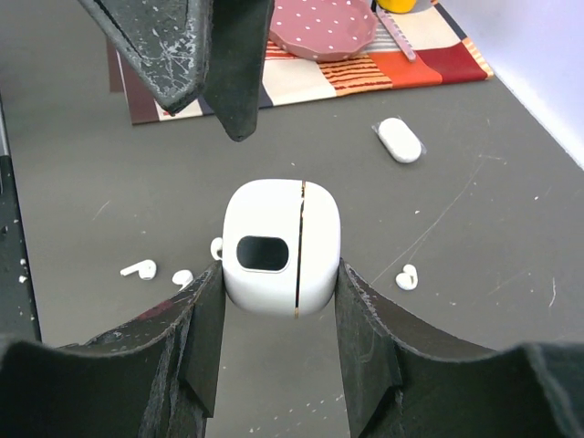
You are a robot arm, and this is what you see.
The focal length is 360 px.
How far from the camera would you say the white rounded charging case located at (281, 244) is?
13.0 centimetres
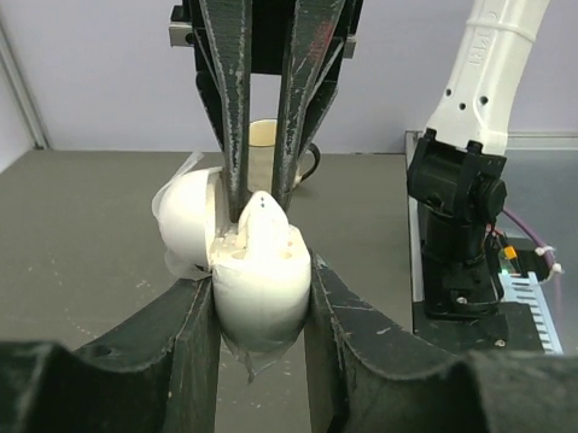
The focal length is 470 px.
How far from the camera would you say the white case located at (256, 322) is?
10.8 centimetres
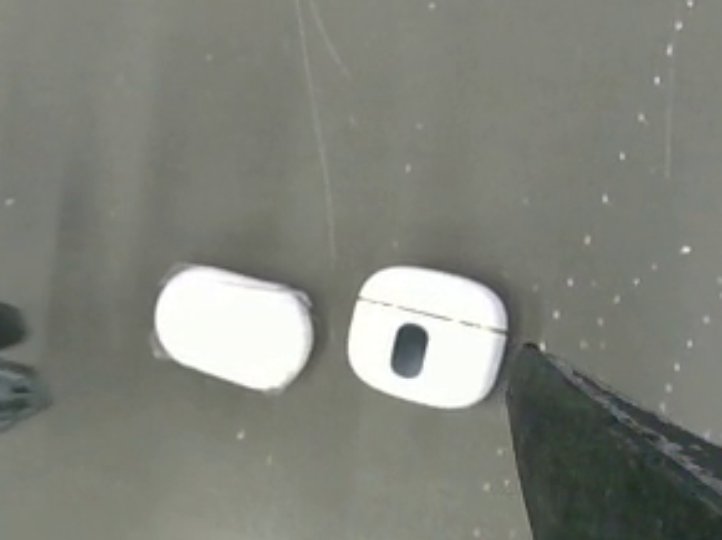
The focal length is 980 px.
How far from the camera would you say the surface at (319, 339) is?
37.6 centimetres
